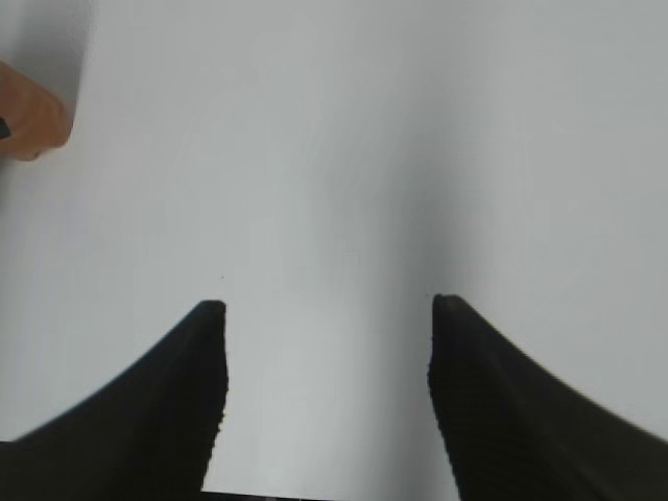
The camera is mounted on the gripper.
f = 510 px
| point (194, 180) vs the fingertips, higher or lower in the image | higher |
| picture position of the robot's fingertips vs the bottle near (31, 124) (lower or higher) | lower |
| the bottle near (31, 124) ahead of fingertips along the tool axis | 28.7 centimeters |
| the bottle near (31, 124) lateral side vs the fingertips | left |
